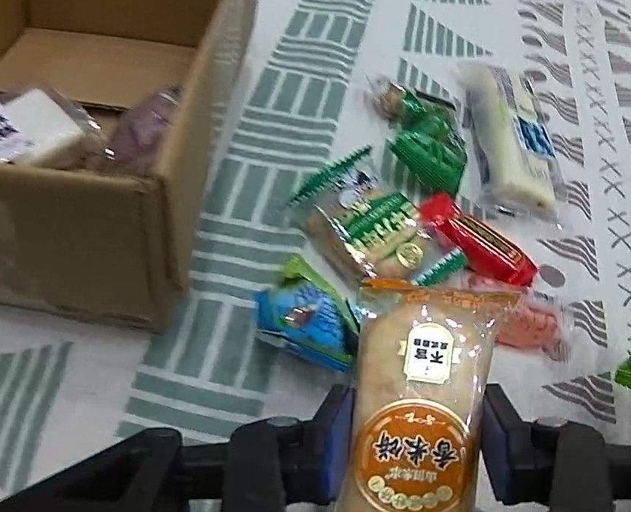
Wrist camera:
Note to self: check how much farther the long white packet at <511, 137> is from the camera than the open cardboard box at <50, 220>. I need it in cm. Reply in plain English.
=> Taking the open cardboard box at <50, 220> as the reference, the long white packet at <511, 137> is farther away by 15.3 cm.
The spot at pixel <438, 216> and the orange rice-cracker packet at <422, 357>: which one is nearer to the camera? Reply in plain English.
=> Between the spot at pixel <438, 216> and the orange rice-cracker packet at <422, 357>, the one that comes first in depth is the orange rice-cracker packet at <422, 357>.
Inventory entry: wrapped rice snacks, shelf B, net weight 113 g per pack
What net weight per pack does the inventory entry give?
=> 113 g
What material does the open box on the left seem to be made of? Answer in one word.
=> Cardboard
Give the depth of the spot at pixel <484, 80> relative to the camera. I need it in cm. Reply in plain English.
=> The camera sees the spot at pixel <484, 80> at a depth of 34.0 cm.
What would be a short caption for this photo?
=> Gripper with packaged snacks on patterned cloth
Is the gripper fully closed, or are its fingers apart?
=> The gripper's fingers are apart, with a snack packet between them.
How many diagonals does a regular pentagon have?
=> A regular pentagon has five diagonals.
